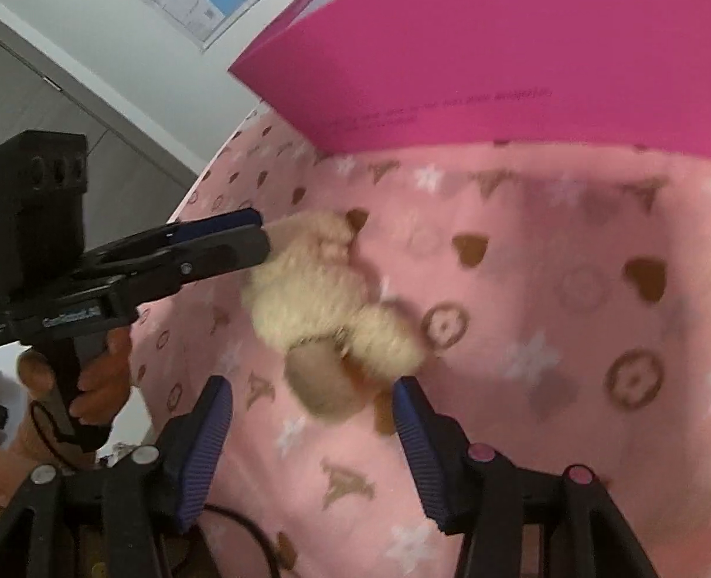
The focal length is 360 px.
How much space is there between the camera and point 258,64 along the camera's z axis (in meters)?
0.191

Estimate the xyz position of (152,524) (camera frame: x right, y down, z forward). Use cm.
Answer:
(-3.7, 4.6, 5.0)

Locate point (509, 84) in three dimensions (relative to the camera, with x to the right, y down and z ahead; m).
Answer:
(0.071, -0.090, 0.132)

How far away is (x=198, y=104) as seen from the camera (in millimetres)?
887

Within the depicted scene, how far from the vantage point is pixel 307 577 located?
110 millimetres

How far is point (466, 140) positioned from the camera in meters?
0.185

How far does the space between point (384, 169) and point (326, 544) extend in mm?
207

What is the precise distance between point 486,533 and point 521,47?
0.158 metres

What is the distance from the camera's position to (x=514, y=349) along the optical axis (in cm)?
12.0

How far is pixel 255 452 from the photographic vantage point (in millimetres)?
163

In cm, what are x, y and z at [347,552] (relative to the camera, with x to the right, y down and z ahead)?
(0.0, 9.9, 11.0)

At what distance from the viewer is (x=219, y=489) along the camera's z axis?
161 millimetres

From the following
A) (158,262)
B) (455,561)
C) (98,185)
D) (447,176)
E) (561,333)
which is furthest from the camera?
(98,185)

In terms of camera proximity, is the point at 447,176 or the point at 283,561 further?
the point at 447,176

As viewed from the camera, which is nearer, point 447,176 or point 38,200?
point 38,200

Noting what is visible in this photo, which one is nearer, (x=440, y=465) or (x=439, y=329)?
(x=440, y=465)

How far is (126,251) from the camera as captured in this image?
18.5cm

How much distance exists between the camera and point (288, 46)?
166 millimetres

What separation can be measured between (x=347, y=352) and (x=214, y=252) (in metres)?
0.071

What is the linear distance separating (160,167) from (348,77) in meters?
1.381

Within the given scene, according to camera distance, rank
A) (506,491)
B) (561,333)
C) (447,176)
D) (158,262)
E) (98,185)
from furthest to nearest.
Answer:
(98,185) → (447,176) → (158,262) → (561,333) → (506,491)

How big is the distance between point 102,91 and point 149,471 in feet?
5.046

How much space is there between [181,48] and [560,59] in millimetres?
863
